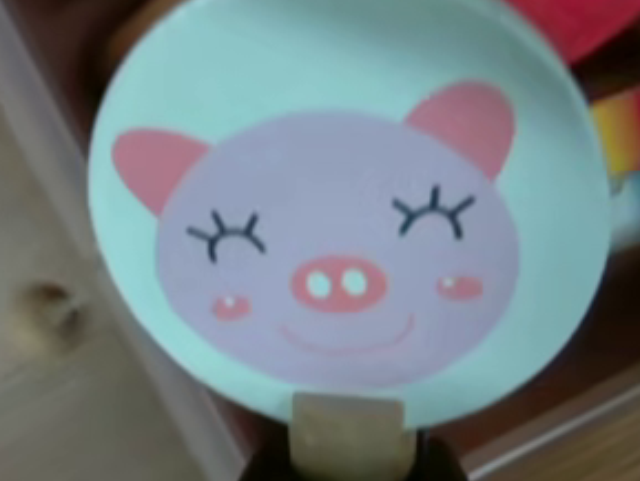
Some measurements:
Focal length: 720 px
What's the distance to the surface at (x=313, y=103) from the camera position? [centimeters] 6.3 cm
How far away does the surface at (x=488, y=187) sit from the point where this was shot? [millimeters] 65 mm
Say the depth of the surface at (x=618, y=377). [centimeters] 20.0 cm
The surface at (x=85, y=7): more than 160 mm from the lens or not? yes
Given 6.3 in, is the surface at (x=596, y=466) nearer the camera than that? no
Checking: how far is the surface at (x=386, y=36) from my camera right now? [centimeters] 6.0 cm
